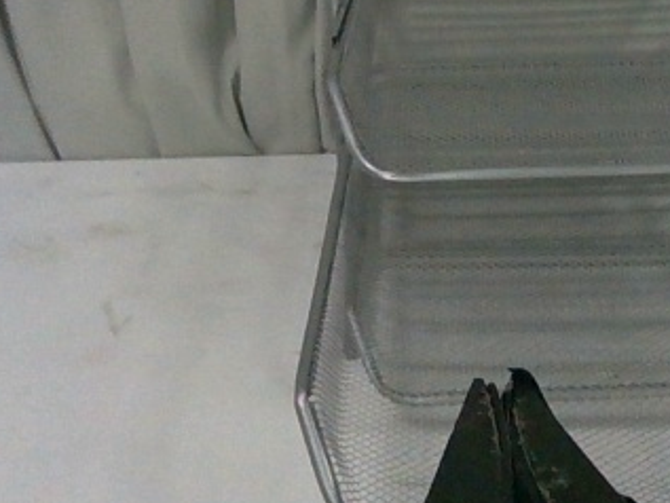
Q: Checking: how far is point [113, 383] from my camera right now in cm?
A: 52.9
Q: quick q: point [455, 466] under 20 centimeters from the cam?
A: Yes.
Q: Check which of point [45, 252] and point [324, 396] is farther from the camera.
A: point [45, 252]
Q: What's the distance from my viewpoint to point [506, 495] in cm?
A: 7.8
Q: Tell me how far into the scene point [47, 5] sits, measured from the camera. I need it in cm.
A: 66.8
